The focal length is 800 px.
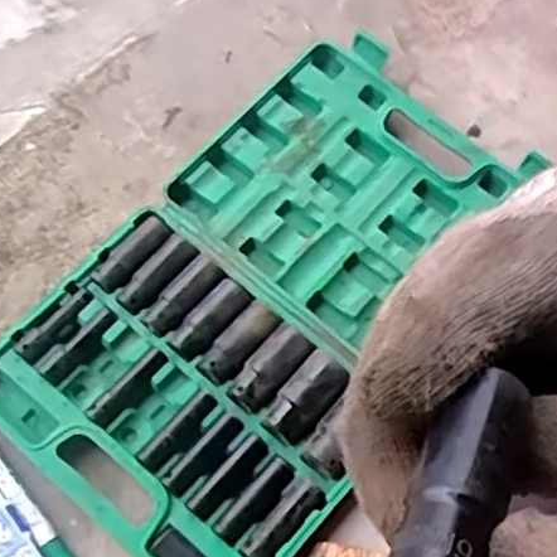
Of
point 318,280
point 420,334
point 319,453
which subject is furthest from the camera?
point 318,280

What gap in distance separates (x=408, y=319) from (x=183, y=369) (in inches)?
18.25

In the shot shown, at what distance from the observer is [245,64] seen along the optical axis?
32.01 inches

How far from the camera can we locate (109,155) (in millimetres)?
780

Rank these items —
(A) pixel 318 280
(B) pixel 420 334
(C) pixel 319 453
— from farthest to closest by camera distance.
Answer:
1. (A) pixel 318 280
2. (C) pixel 319 453
3. (B) pixel 420 334

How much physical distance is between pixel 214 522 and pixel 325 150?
348 millimetres

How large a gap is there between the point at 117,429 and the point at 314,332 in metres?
0.179

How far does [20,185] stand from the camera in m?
0.766

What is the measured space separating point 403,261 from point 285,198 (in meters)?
0.121

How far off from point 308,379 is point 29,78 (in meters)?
0.425

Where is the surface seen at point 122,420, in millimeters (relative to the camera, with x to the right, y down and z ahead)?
(-127, 117, 648)

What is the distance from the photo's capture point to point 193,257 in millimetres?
701

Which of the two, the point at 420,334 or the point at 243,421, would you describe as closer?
the point at 420,334

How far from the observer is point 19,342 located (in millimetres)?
663

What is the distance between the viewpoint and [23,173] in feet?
2.535

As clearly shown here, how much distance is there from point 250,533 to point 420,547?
0.455m

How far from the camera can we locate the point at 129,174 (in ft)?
2.528

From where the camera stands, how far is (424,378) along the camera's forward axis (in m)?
0.203

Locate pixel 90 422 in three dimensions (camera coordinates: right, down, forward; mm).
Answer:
(-150, 116, 635)

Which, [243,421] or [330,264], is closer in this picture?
[243,421]

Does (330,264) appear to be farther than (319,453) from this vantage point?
Yes

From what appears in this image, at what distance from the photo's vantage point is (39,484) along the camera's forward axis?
0.638 meters

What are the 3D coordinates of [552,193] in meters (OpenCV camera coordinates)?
(0.088, -0.027, 0.258)
